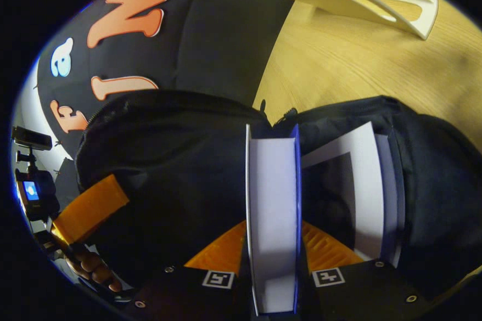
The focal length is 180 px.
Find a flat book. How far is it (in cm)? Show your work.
Pixel: (272, 211)
Edges: (246, 220), (301, 220)
Apparent span = 301 - 246 = 55 px
Actual span ≈ 3.5 cm
Distance = focal length × actual span / apparent span = 180 × 3.5 / 55 = 11.5 cm
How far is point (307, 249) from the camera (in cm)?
9.1
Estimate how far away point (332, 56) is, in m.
0.223
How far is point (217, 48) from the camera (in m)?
0.440
